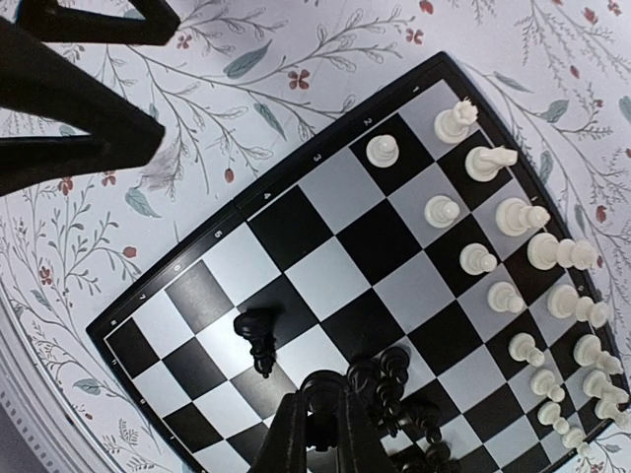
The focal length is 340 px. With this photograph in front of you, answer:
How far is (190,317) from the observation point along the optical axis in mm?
175

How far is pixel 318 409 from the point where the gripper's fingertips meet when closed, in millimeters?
14

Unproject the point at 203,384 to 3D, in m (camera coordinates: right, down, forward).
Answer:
(-0.066, 0.087, 0.176)

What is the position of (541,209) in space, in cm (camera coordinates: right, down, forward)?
(9.7, -1.1, 12.4)

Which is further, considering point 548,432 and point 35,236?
point 35,236

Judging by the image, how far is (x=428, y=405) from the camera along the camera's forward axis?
16.3cm

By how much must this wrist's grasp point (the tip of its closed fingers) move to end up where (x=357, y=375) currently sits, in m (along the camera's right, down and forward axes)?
(0.018, 0.017, 0.062)

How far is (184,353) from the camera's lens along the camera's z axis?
0.176 meters

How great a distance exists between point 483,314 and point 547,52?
0.175m

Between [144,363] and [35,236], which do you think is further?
[35,236]

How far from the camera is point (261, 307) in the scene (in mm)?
170

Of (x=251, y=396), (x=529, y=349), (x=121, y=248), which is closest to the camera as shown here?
(x=529, y=349)

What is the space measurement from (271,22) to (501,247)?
188mm

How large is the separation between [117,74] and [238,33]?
0.307 feet

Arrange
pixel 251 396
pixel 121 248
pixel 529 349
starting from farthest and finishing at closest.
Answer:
pixel 121 248, pixel 251 396, pixel 529 349

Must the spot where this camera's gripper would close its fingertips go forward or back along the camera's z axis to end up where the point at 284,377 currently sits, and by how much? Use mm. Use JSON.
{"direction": "forward", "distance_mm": 77}

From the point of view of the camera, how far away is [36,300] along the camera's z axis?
0.680 feet

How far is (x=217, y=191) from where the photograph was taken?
18.8 centimetres

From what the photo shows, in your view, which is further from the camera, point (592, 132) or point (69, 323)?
point (69, 323)

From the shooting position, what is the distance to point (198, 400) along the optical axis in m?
0.176

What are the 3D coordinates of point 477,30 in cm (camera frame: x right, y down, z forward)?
(10.1, -12.9, 16.9)

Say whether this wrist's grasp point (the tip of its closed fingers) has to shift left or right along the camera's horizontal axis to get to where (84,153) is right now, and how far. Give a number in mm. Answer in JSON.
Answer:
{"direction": "left", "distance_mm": 66}

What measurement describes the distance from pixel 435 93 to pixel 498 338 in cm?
13.5

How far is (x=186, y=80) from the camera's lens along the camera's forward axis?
0.188m

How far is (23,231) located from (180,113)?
177 mm

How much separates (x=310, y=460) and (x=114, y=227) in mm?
197

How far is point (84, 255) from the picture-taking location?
0.200 meters
